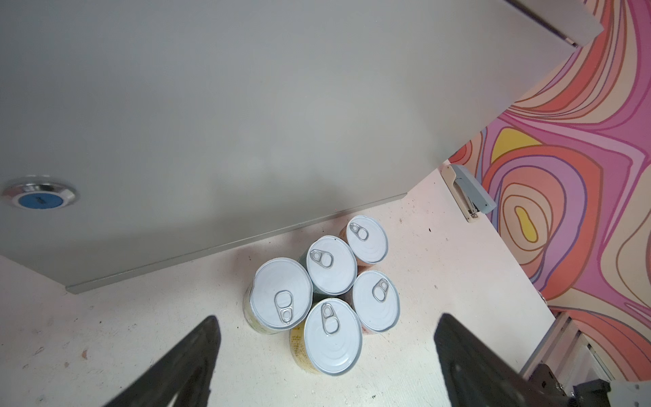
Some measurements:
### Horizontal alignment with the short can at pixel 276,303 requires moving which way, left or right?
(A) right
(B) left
B

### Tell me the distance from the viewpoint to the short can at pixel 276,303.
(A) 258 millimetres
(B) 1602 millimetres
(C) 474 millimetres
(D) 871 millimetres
A

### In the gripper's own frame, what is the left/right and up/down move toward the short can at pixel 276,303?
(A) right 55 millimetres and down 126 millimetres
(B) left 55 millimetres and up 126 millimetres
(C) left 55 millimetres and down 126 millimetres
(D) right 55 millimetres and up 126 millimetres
C

